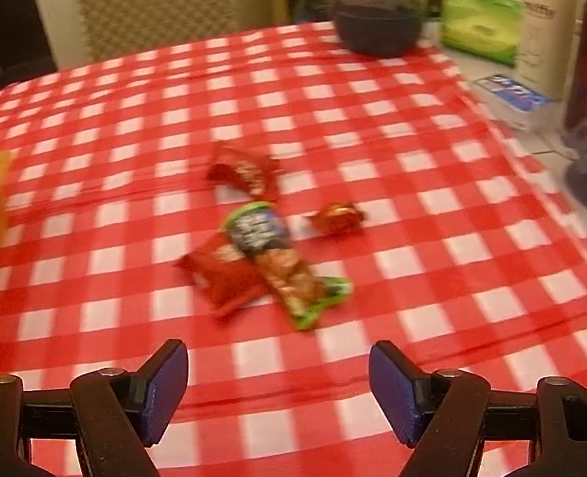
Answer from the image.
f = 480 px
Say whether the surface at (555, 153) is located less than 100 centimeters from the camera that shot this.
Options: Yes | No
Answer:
Yes
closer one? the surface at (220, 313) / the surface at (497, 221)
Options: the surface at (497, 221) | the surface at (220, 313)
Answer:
the surface at (220, 313)
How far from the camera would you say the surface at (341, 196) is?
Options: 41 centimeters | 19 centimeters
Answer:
41 centimeters
